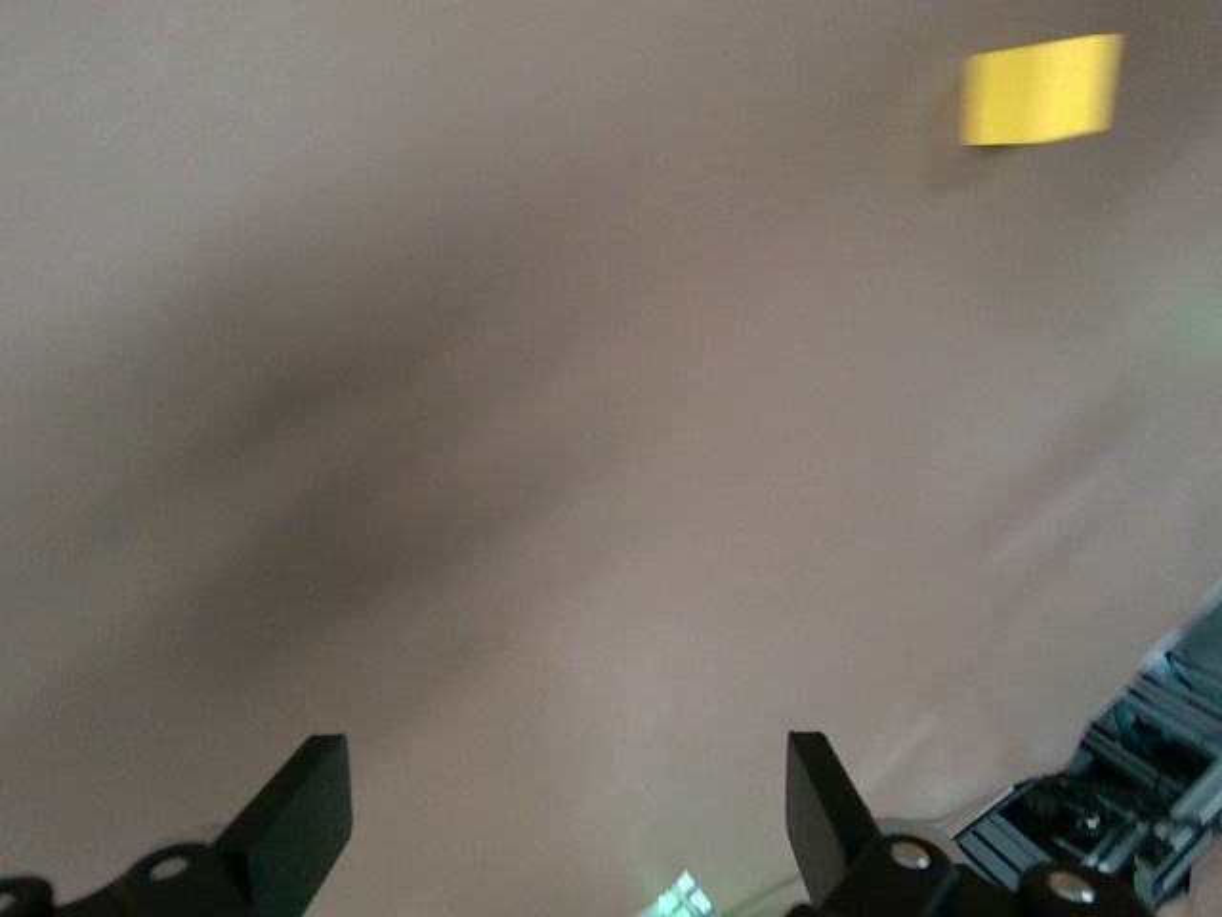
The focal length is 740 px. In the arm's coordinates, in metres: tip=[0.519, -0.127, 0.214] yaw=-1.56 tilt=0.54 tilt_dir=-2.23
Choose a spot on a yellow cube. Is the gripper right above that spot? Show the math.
Yellow cube: at (1043, 90)
Spot straight below the gripper: (393, 433)
Gap right in the picture ~ 0.357 m
Gap up in the picture ~ 0.146 m
Picture right, in the arm's axes = (cos(yaw), sin(yaw)) = (cos(-1.56), sin(-1.56)) = (0.011, -1.000)
Picture up, in the arm's axes = (-sin(yaw), cos(yaw)) = (1.000, 0.011)
Move = gap right * picture right + gap up * picture up = 0.357 * (0.011, -1.000) + 0.146 * (1.000, 0.011) = (0.150, -0.355) m
Target = tip + move = (0.519, -0.127) + (0.150, -0.355) = (0.669, -0.482) m
Length of the move = sqrt(0.150**2 + (-0.355)**2) = 0.385 m
Lined up (within 0.02 m)? 0.385 >= 0.02, so no
